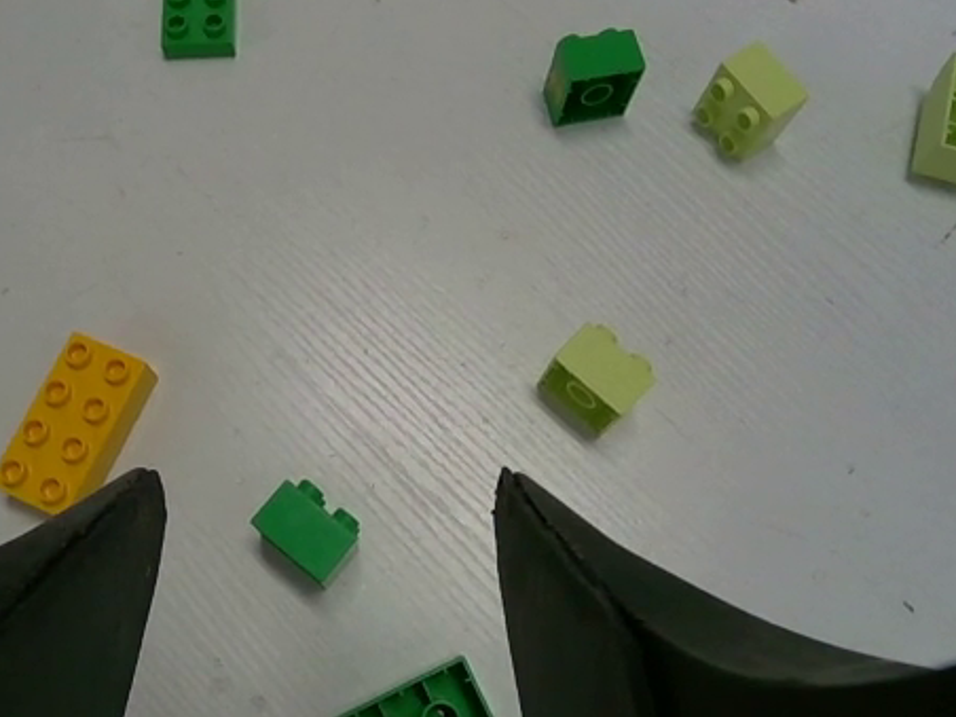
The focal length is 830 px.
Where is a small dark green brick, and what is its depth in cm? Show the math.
Location: (303, 534)
Edges: (271, 497), (346, 559)
Span in pixels = sqrt((346 - 271)^2 + (559 - 497)^2) = 97 px
Actual span: about 3.3 cm
Distance = focal length * actual span / span in pixels = 830 * 3.3 / 97 = 28.2 cm
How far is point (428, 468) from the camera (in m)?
0.312
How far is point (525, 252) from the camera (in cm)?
33.7
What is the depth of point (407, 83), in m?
0.360
